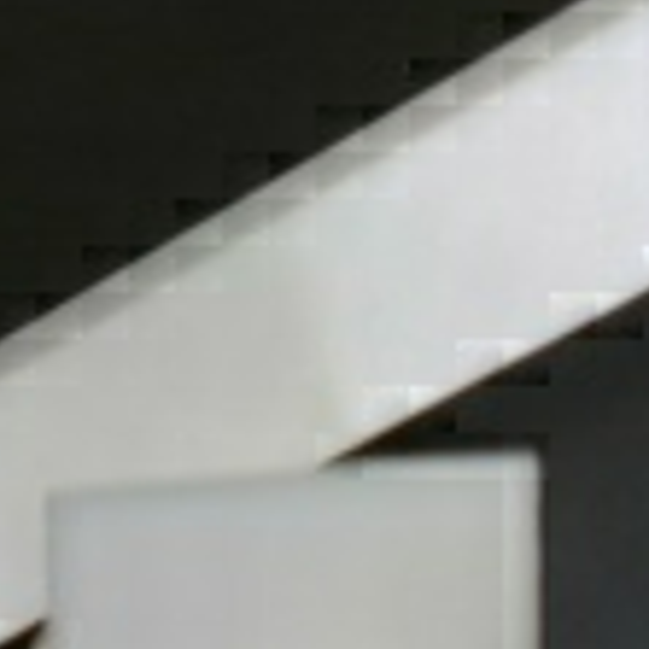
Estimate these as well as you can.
How far does the spot at [412, 581] lie from the point of view of this shot? (in cm) Leave out the unit. Answer: 7.8
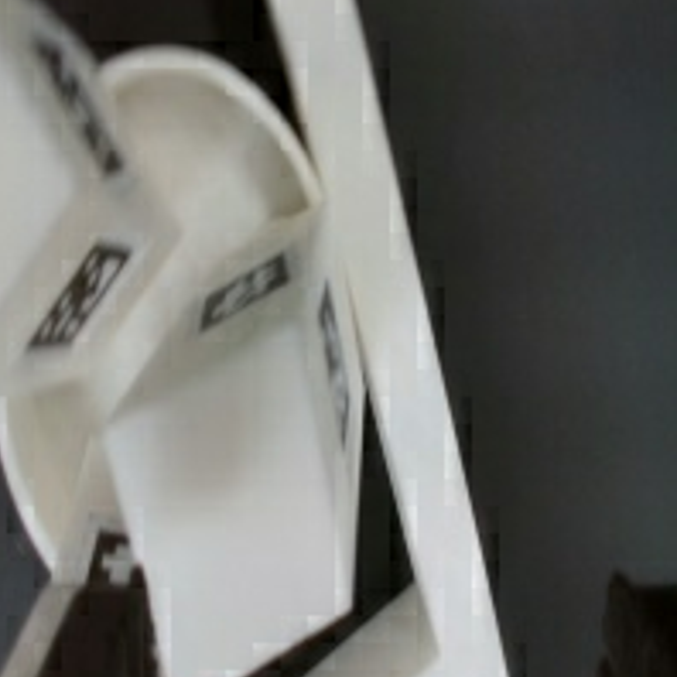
How far does the spot at [121, 603] lie from the point of view of this shot? (in cm) Leave out the unit. Answer: 7.5
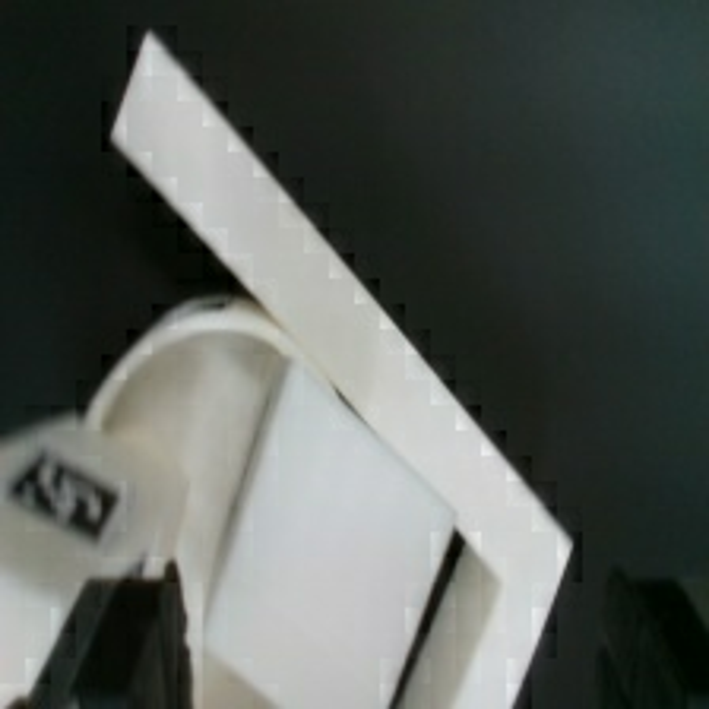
How far does the spot at [637, 61] lie from the point of view of this shot? (in cm) Leave out the unit. Answer: 20.2
